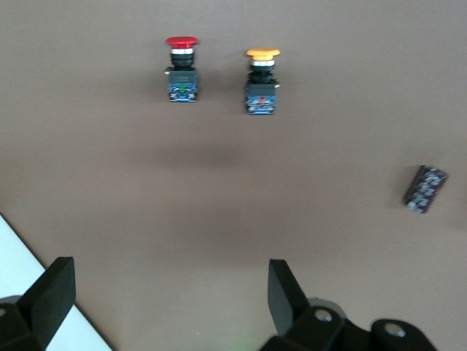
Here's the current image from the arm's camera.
Guess the length of the small dark component. -> 6.5 cm
the depth at the small dark component? -> 44.8 cm
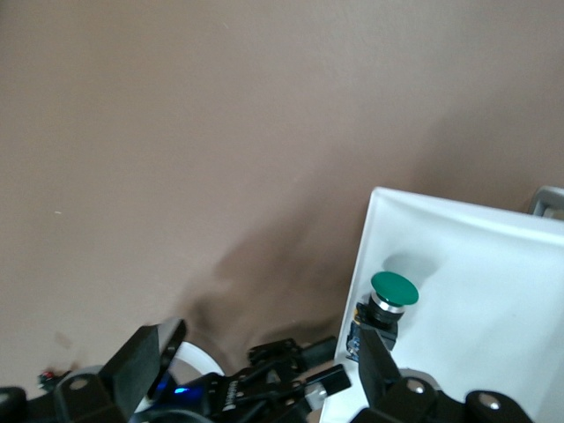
the depth at the button? -> 26.0 cm
